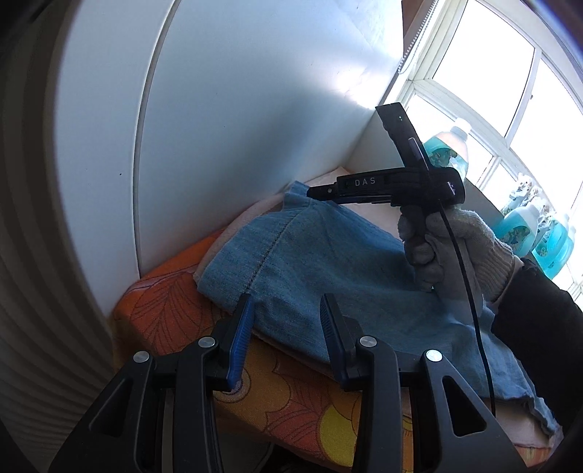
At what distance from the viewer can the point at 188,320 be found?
133 mm

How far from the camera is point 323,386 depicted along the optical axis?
126mm

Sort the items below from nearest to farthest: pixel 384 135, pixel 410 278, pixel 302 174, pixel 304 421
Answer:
1. pixel 304 421
2. pixel 410 278
3. pixel 302 174
4. pixel 384 135

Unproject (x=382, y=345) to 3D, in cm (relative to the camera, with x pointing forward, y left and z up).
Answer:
(6.8, -3.4, -3.7)

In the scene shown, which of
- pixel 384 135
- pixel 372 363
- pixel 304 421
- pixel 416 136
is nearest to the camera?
pixel 372 363

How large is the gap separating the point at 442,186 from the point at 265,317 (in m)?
0.19

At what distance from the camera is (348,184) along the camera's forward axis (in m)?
0.23

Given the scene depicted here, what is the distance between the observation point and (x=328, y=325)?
0.302 feet

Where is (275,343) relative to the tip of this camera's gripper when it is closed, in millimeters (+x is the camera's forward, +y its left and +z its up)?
(7, 8, -33)

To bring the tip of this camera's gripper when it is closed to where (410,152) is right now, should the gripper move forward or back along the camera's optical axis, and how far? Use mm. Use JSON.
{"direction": "forward", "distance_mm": 43}

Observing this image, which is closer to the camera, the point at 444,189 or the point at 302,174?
the point at 444,189

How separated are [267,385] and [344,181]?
8.04 inches

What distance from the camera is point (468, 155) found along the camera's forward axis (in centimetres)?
42.4

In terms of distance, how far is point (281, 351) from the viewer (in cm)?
13.7

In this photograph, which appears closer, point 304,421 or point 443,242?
point 304,421

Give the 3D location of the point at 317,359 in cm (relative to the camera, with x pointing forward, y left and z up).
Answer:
(13.0, -1.9, -7.7)

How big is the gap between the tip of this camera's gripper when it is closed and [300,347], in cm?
3.5

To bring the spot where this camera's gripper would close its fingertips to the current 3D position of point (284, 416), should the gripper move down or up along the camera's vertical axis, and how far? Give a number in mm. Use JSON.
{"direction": "down", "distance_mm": 72}

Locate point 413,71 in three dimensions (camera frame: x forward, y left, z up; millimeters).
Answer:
(775, -654, 887)

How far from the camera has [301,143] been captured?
26.8cm

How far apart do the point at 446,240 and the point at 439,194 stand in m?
0.04

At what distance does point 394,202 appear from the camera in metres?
0.21

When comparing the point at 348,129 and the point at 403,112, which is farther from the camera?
the point at 348,129

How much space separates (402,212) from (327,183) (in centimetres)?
24.0

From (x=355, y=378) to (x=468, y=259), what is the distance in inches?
7.70

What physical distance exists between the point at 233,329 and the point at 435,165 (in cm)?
59.7

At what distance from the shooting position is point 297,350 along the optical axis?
133 millimetres
